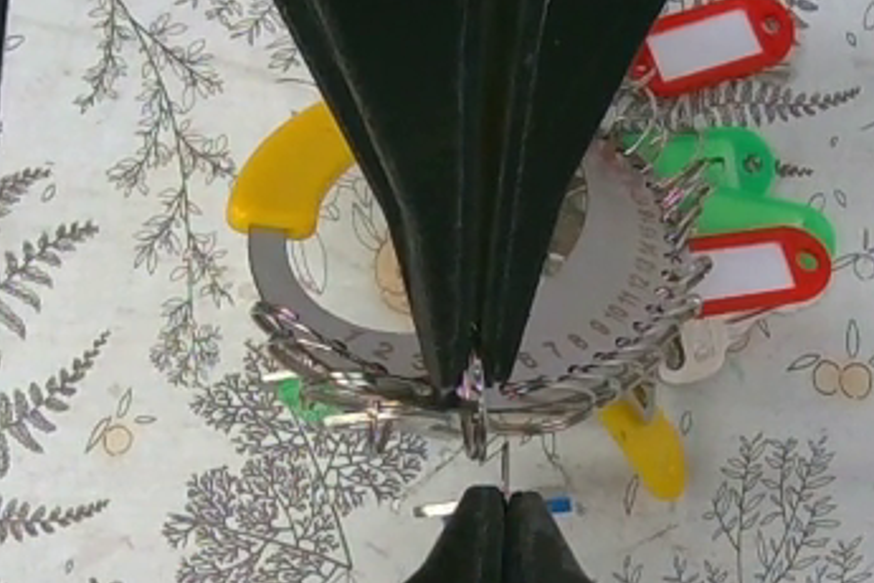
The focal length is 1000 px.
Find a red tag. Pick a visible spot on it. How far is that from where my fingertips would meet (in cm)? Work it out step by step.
Where the fingertips would meet: at (506, 515), depth ≈ 14.9 cm
Red tag: at (723, 39), depth ≈ 26.6 cm
Ahead = object depth - fingertip depth = 26.6 - 14.9 = 11.7 cm
Right of the fingertips ≈ 5.8 cm
Down from the fingertips ≈ -11.3 cm
Total distance = √(ahead² + right² + down²) = √(11.7² + 5.8² + (-11.3)²) = 17.3 cm
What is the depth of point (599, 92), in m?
0.12
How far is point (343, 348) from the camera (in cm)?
17.2
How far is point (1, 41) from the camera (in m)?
0.26
